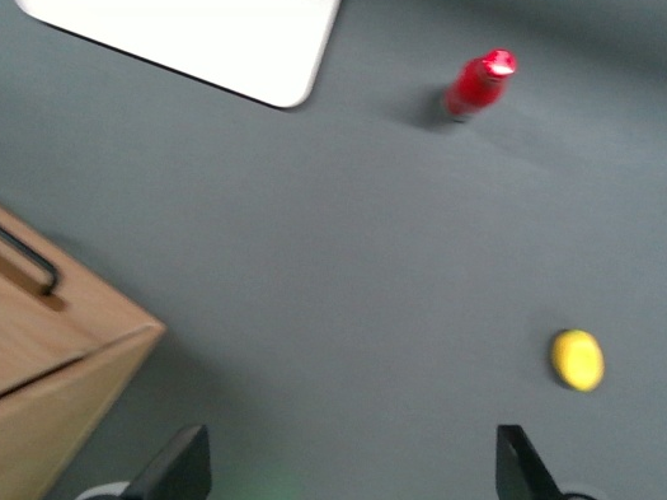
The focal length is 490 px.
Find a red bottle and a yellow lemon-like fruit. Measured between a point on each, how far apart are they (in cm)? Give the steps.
Red bottle: pixel (479, 83), depth: about 50.3 cm
Yellow lemon-like fruit: pixel (579, 358), depth: about 65.0 cm
Offset in the image plane: about 35.2 cm
Depth offset = 65.0 - 50.3 = 14.7 cm
Distance = sqrt(offset in the image plane^2 + depth offset^2) = sqrt(35.2^2 + 14.7^2) = 38.1 cm
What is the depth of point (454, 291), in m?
0.678
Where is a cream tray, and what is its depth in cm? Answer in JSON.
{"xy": [183, 10], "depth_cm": 61.9}
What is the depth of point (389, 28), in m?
0.632
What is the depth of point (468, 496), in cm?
71.7
